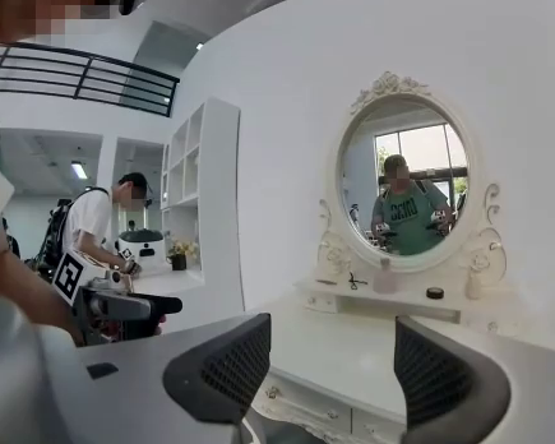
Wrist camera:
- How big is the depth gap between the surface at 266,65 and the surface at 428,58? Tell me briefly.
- 0.669 m behind.
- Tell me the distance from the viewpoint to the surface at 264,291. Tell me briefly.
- It's about 1.072 m away.
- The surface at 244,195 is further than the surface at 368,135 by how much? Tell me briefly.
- Something like 0.576 m.
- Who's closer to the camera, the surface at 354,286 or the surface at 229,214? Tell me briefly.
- The surface at 354,286 is the nearer one.
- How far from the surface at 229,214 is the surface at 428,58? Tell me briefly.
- It comes to 1.255 m.
